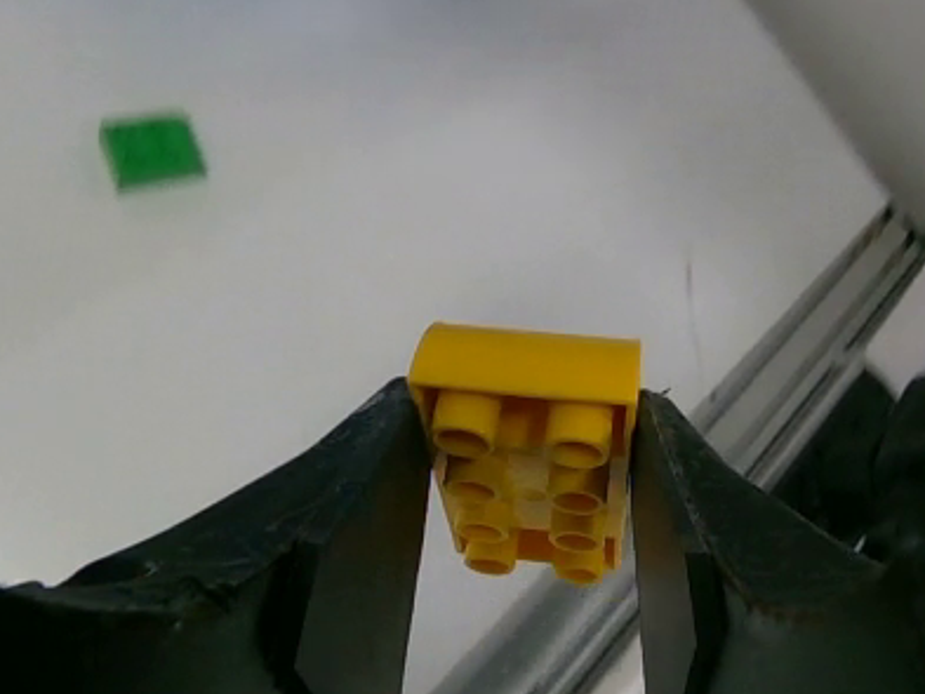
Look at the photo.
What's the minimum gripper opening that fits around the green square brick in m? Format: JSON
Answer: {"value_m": 0.044}
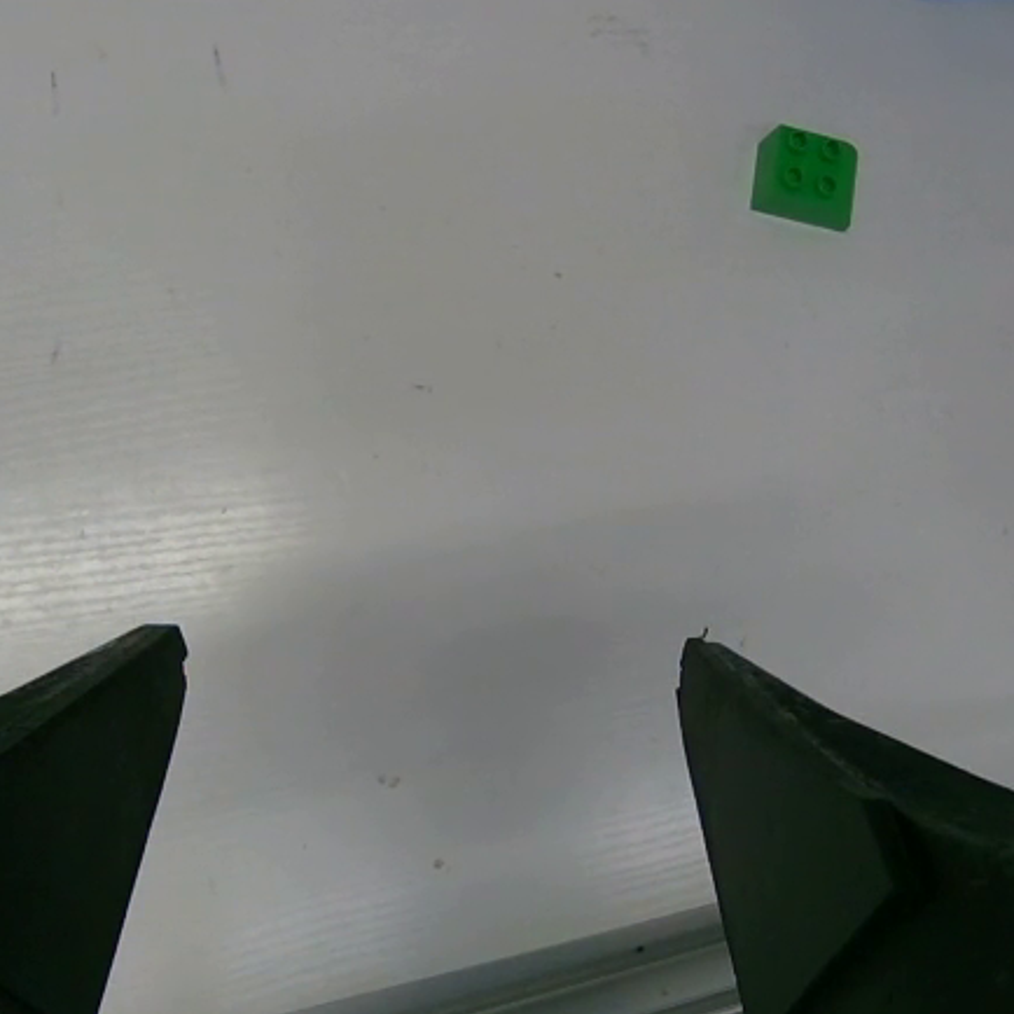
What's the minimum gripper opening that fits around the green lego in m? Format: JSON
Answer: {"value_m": 0.045}
